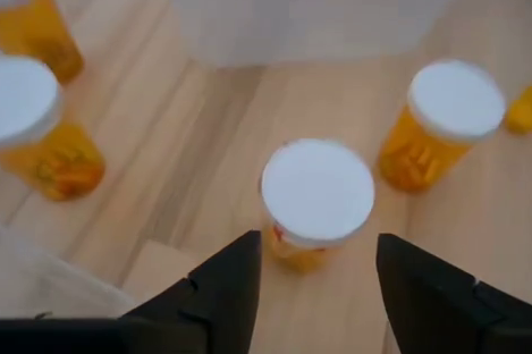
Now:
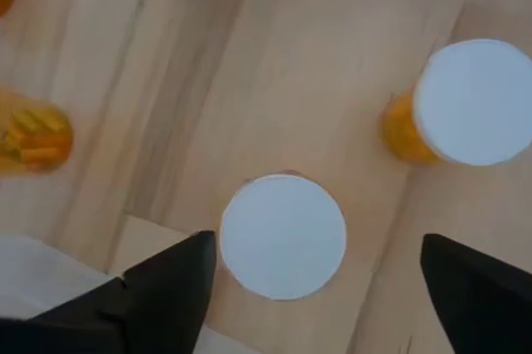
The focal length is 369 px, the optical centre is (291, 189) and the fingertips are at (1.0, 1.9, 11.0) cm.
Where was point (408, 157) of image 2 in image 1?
[405, 186]
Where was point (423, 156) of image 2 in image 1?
[416, 182]
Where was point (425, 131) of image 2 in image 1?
[423, 114]
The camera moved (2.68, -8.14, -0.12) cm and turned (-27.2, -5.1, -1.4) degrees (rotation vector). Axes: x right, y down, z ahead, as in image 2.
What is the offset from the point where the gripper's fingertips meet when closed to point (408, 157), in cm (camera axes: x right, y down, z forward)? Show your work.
Match in image 1: (405, 186)
Lens distortion: small
Corrected for the turn = (405, 186) rotated by (27.2, 5.1, 1.4) degrees = (463, -4)
Shift in y = -4 - 157 = -161 px
Pixels from centre = -4 - 189 = -193 px
Depth = (focal length * move down - pixels from centre * move ahead) / shift = (369 * (-8.14) - (-193) * (-0.12)) / (-161) = (-3003.66 - 23.16) / (-161) = -3026.82 / (-161) = 18.8 cm
Right of the camera = (x - centre x) * depth / focal length = (408 - 291) * 18.8 / 369 = 6.0 cm
Down from the camera = (y - centre y) * depth / focal length = (157 - 189) * 18.8 / 369 = -1.6 cm
Offset = (right, down, depth) - fingertips = (6.0, -1.6, 18.8) - (1.0, 1.9, 11.0) = (5.0, -3.5, 7.8) cm
Would closing now pinch that exact spot? no
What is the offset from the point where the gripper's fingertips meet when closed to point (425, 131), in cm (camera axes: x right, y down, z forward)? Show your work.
Match in image 1: (423, 114)
Lens distortion: small
Corrected for the turn = (423, 114) rotated by (27.2, 5.1, 1.4) degrees = (507, -111)
Shift in y = -111 - 131 = -242 px
Pixels from centre = -111 - 189 = -300 px
Depth = (focal length * move down - pixels from centre * move ahead) / shift = (369 * (-8.14) - (-300) * (-0.12)) / (-242) = (-3003.66 - 36) / (-242) = -3039.66 / (-242) = 12.6 cm
Right of the camera = (x - centre x) * depth / focal length = (425 - 291) * 12.6 / 369 = 4.6 cm
Down from the camera = (y - centre y) * depth / focal length = (131 - 189) * 12.6 / 369 = -2.0 cm
Offset = (right, down, depth) - fingertips = (4.6, -2.0, 12.6) - (1.0, 1.9, 11.0) = (3.6, -3.9, 1.6) cm
Would closing now pinch that exact spot? no
